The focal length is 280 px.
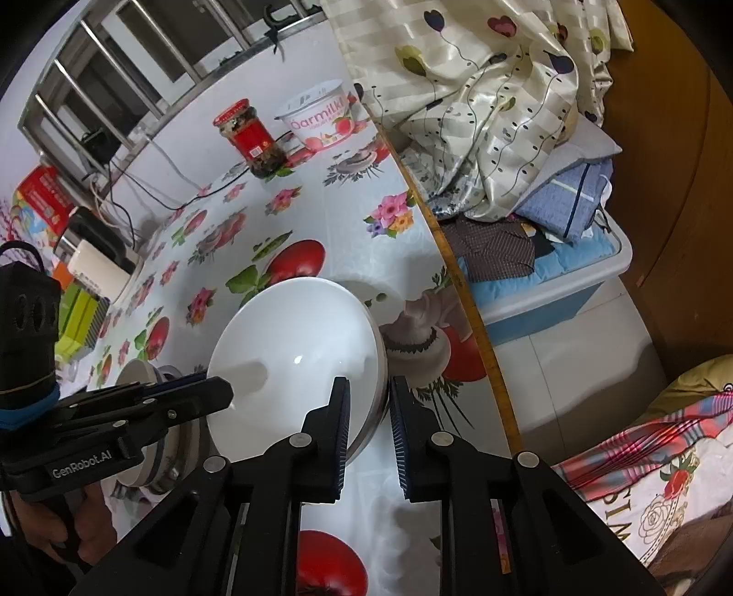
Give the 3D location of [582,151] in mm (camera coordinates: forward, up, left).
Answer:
(377, 327, -445)

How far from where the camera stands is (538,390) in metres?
0.71

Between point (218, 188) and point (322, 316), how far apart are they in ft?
1.68

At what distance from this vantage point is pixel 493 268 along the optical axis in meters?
0.49

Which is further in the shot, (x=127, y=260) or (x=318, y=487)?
(x=127, y=260)

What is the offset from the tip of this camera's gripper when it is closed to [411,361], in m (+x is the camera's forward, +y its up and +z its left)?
(0.043, 0.005, -0.027)

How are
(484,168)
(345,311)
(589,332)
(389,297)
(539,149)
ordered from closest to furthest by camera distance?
(345,311)
(389,297)
(539,149)
(484,168)
(589,332)

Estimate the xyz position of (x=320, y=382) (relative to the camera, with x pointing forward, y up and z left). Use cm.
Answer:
(16.8, -4.3, 2.8)

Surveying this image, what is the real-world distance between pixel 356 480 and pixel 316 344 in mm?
89

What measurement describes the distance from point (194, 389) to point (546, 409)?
86.8 cm

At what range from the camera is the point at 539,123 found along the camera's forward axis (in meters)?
0.27

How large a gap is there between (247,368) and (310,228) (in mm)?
168

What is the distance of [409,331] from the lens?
0.18 metres

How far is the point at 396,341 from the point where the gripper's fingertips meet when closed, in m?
0.06

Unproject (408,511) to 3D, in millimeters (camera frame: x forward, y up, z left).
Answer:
(129, -113, -24)

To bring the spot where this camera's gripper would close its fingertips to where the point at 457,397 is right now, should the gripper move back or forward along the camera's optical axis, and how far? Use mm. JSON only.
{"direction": "forward", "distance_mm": 19}

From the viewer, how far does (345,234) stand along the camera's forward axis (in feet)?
0.83

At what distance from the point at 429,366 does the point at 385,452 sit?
2.29 inches

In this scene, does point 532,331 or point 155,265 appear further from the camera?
point 532,331

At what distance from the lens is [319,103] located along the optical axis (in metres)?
0.30

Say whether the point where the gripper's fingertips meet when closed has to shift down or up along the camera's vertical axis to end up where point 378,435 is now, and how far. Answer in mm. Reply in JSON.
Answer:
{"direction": "down", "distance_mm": 38}

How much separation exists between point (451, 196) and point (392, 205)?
0.912ft

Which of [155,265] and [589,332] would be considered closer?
[155,265]

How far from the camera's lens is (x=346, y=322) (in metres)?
0.16

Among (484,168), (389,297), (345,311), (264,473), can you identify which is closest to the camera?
(264,473)

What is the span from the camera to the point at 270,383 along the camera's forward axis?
17.2 centimetres

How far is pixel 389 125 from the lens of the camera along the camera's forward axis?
479 millimetres
